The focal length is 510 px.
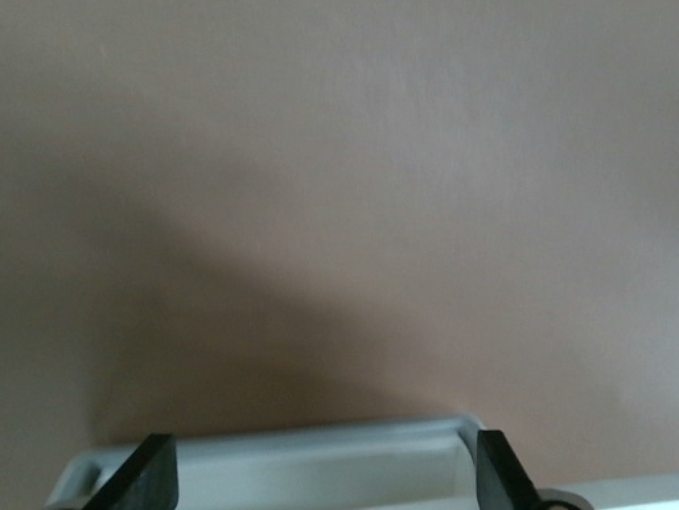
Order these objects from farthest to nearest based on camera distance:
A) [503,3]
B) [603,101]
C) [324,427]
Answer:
[324,427]
[603,101]
[503,3]

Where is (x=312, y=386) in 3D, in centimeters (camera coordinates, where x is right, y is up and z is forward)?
(-1.9, -9.4, 36.8)

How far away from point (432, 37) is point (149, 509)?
0.284m

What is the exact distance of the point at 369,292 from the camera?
0.352 metres

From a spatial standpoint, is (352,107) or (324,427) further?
(324,427)

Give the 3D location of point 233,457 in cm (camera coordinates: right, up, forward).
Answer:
(-7.2, -13.8, 35.3)

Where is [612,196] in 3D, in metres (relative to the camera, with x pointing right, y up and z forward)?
(0.194, 0.042, 0.354)

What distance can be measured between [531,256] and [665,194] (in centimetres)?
10.9

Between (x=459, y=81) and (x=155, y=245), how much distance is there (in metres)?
0.216

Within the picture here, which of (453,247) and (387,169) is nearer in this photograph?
(387,169)

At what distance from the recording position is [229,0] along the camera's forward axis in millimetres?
289

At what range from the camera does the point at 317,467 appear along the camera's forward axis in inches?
14.10

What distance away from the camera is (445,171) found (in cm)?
33.4

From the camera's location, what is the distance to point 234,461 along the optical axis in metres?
0.351

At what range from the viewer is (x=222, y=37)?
0.294 meters

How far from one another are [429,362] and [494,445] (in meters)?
0.242

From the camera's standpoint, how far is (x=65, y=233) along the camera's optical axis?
1.035ft

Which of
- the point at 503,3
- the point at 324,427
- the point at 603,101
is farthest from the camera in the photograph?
the point at 324,427

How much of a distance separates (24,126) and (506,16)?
292 millimetres

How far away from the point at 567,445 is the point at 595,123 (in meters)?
0.259

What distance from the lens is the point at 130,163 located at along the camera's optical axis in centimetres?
30.8

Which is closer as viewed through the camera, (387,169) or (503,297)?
(387,169)

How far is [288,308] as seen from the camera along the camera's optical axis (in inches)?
13.72
